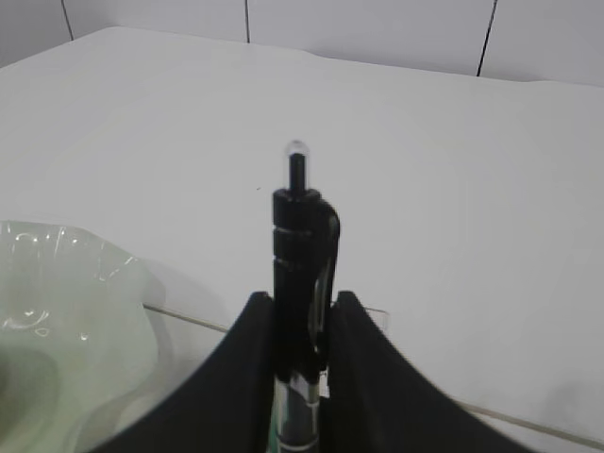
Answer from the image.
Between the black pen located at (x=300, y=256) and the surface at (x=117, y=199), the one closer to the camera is the black pen located at (x=300, y=256).
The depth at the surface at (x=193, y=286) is 35 centimetres.
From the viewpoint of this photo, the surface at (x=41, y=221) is 42 centimetres away.
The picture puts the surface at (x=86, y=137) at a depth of 55 centimetres.
